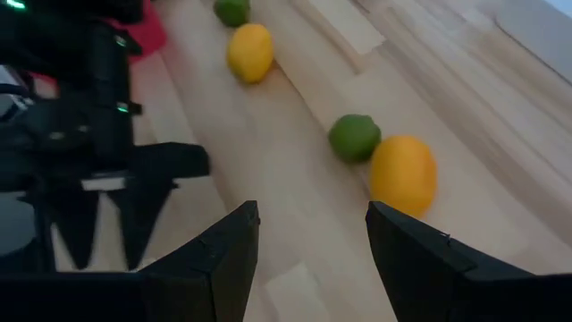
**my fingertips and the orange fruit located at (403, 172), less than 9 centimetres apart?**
No

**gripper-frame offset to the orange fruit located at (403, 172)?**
Right 8.2 centimetres, then down 3.6 centimetres, then forward 12.6 centimetres

